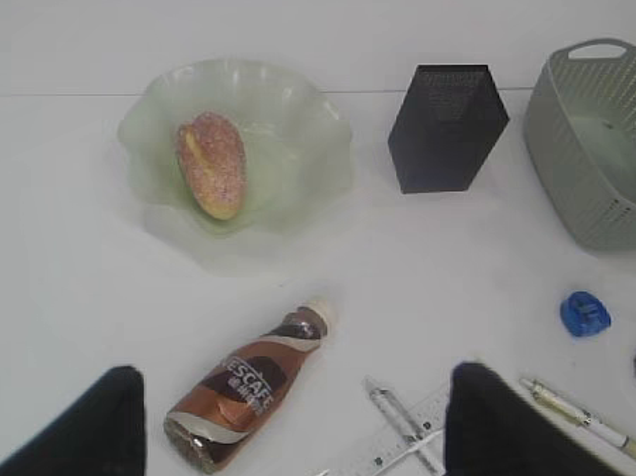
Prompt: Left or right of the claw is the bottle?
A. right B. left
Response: B

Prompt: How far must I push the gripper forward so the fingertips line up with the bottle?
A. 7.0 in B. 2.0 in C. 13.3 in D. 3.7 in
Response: C

